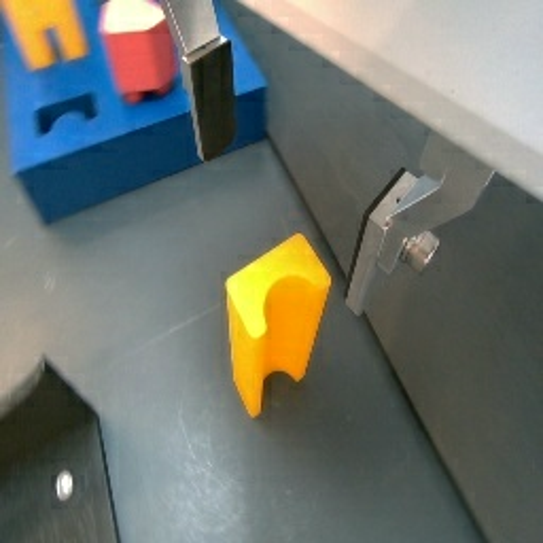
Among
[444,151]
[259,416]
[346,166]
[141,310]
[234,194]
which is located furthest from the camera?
[234,194]

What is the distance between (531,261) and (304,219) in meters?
0.175

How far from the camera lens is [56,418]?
20.2 cm

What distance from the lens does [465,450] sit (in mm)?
214

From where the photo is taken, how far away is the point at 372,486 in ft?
0.725

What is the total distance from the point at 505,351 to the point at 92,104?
1.219 ft

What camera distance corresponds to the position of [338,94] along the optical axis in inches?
11.93

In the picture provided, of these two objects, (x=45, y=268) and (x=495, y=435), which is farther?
(x=45, y=268)

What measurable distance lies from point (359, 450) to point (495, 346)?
0.333 ft

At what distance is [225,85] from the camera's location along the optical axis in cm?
14.2

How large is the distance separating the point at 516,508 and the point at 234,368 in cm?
18.1

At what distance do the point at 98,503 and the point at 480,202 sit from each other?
0.288 metres

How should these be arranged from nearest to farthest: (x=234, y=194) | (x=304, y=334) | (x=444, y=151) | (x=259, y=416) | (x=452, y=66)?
(x=452, y=66) → (x=444, y=151) → (x=304, y=334) → (x=259, y=416) → (x=234, y=194)

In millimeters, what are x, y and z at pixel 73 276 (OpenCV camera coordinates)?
(-165, 3, 282)

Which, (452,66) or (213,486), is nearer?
(452,66)

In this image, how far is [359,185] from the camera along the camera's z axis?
0.281 m

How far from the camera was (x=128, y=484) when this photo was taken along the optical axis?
0.710ft

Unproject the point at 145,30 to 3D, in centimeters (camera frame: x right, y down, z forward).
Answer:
(-9.7, -14.7, 26.6)

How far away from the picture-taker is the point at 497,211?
0.699ft

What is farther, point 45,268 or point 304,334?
point 45,268

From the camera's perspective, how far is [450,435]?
22.0 cm

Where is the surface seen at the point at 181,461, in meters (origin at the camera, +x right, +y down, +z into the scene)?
(-0.057, 0.097, 0.224)

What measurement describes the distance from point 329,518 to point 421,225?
6.71 inches
